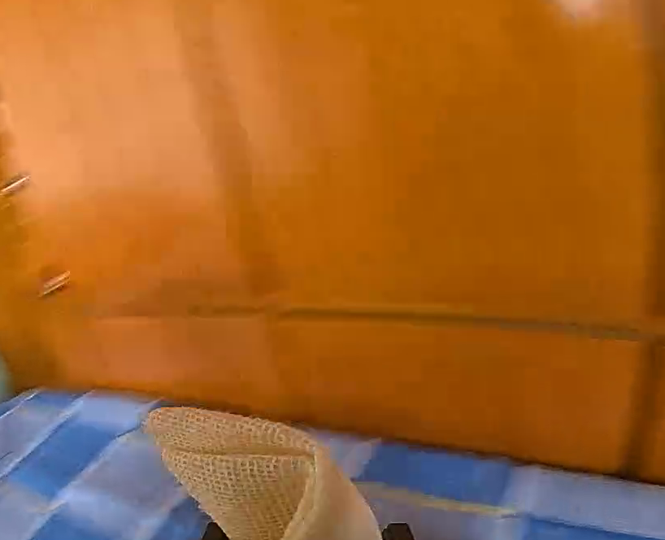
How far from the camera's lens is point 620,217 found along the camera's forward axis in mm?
336

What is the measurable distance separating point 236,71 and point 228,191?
0.402 ft

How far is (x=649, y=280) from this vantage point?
0.341 meters

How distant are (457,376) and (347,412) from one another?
145 mm

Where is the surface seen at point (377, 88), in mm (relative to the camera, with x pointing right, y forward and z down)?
(37, 386, -149)

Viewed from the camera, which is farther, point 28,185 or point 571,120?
point 28,185

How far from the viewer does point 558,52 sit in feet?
1.026

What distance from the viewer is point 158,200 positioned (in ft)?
1.764

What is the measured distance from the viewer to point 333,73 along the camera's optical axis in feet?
1.298

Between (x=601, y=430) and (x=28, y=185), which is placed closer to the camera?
(x=601, y=430)

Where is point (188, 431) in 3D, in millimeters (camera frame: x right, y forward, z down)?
(-30, 96, 33)

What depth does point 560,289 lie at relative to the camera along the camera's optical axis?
38.0cm

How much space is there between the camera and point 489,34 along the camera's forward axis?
330 millimetres

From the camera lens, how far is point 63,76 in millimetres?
521

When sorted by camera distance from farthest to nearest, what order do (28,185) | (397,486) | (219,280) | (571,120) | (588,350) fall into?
(28,185)
(219,280)
(397,486)
(588,350)
(571,120)

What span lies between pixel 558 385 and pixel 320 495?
39.3 centimetres

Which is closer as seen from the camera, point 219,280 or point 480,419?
point 480,419

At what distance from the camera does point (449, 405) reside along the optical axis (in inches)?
18.62

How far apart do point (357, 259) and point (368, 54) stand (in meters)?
0.186

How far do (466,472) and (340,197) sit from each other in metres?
0.288

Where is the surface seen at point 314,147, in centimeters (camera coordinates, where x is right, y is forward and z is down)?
(-1.5, 43.2, -10.9)

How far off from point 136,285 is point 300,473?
1.913ft

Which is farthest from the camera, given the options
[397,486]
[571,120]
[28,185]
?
[28,185]
